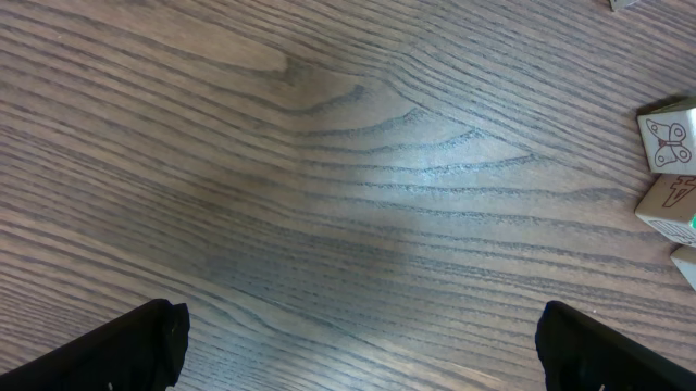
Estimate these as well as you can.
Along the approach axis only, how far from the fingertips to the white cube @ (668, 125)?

9.0 centimetres

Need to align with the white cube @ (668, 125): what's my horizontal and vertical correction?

Right by 14.8 centimetres, up by 3.0 centimetres

